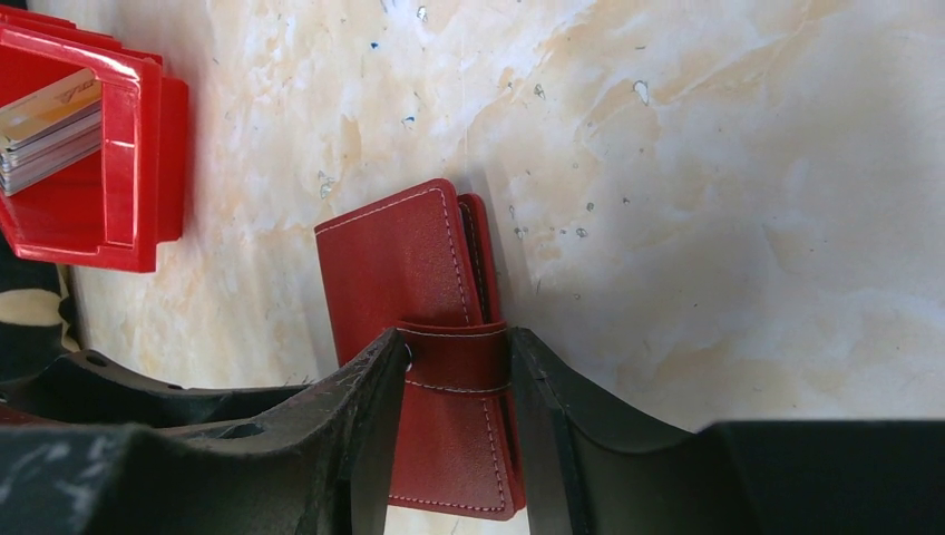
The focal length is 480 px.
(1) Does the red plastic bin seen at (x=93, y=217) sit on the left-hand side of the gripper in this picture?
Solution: Yep
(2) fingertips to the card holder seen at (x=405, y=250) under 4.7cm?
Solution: Yep
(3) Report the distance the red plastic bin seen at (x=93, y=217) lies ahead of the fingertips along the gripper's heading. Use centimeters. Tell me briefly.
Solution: 14.8cm forward.
